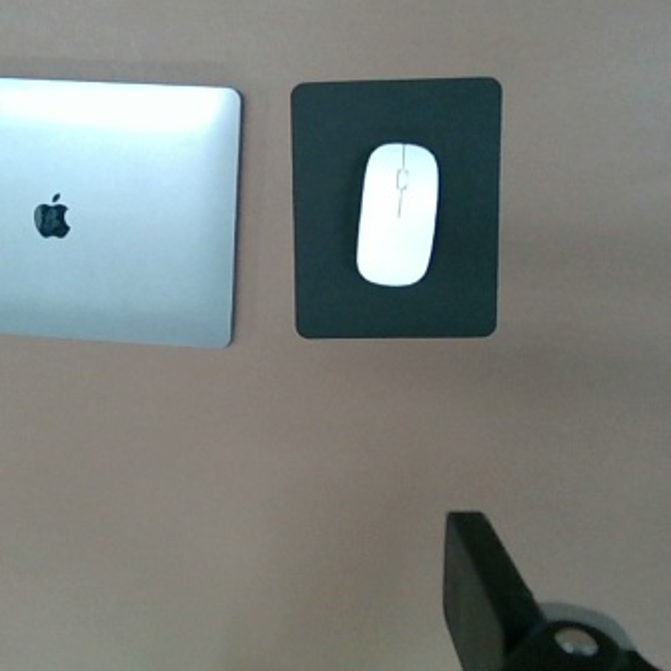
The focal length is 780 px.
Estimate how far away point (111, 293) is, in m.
0.646
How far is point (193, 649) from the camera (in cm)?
71.0
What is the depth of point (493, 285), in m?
0.632
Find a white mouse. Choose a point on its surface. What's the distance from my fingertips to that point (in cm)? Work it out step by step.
Where the fingertips would meet: pixel (216, 552), depth ≈ 16.4 cm
White mouse: pixel (403, 179), depth ≈ 60.1 cm
Forward = object depth - fingertip depth = 60.1 - 16.4 = 43.7 cm
Right of the fingertips ≈ 11.8 cm
Down from the fingertips ≈ -12.4 cm
Straight-line distance = √(forward² + right² + down²) = √(43.7² + 11.8² + (-12.4)²) = 46.9 cm
